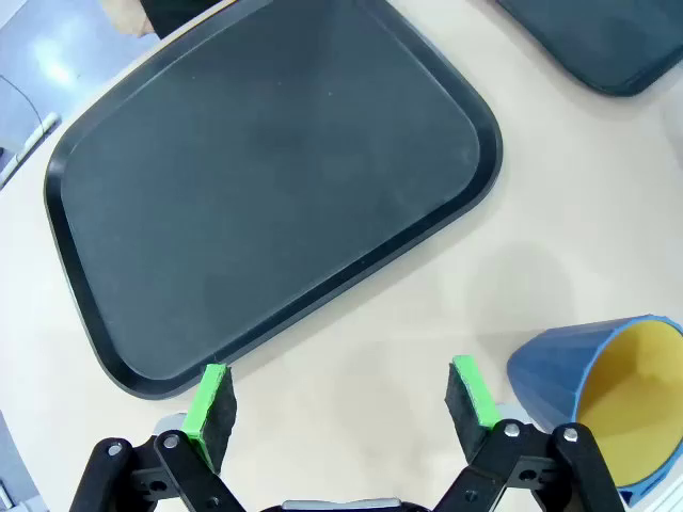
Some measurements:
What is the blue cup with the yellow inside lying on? A pale tabletop
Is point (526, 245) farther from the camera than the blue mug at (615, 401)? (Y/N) Y
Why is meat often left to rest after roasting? So it keeps its juices
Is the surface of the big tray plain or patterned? Plain, with no pattern
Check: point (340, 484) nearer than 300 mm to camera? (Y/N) Y
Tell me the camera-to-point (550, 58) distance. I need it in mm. 261 mm
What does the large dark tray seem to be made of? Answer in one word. Plastic
